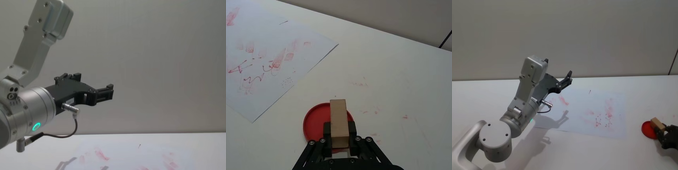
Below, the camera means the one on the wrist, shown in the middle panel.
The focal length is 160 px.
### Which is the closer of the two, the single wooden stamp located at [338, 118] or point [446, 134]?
single wooden stamp located at [338, 118]

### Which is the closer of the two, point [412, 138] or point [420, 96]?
point [412, 138]

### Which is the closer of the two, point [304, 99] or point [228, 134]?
point [228, 134]

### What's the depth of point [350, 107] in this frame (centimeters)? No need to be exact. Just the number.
23

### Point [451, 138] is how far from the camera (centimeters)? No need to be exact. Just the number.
22

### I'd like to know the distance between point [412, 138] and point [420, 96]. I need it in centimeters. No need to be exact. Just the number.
8

